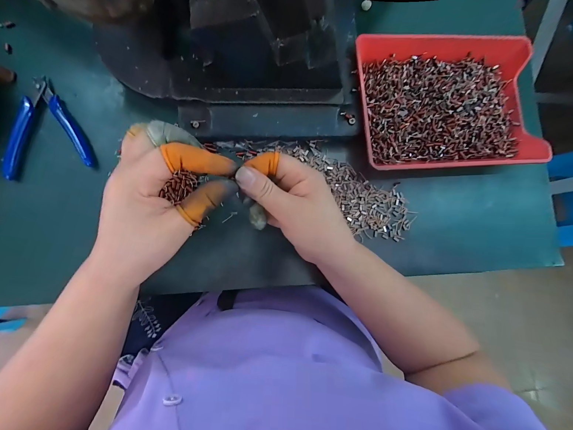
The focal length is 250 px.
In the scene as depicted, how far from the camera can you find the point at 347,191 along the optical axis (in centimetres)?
31.5

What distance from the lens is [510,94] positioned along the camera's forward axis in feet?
1.127

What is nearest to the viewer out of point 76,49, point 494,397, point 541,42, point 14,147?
point 494,397

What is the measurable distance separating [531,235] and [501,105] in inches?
7.23

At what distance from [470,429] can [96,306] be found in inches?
10.51

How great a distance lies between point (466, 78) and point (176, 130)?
1.187ft

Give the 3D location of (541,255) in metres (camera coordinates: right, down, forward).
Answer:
(0.348, 0.055, 0.334)

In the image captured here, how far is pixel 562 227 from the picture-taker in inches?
34.00

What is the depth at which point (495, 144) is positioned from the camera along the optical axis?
1.104 ft

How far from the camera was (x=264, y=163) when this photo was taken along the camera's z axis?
8.36 inches

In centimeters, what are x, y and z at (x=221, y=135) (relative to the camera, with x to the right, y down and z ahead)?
(-7.8, -9.5, 29.2)

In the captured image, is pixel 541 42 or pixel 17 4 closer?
pixel 17 4

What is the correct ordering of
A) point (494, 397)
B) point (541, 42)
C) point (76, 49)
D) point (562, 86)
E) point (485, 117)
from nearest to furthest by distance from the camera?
point (494, 397) < point (76, 49) < point (485, 117) < point (541, 42) < point (562, 86)

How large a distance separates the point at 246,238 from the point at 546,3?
47.95 inches

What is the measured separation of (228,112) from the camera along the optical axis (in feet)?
0.930

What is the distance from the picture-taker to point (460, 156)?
0.327 m

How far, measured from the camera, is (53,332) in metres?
0.190

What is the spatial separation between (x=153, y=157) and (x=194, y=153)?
0.027 m

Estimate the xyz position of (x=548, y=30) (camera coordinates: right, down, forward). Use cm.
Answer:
(81.9, -57.7, 76.6)

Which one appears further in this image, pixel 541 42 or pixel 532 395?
pixel 532 395

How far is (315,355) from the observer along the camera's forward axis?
8.25 inches

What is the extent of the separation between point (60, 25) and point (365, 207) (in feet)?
1.414

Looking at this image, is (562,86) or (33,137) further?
(562,86)
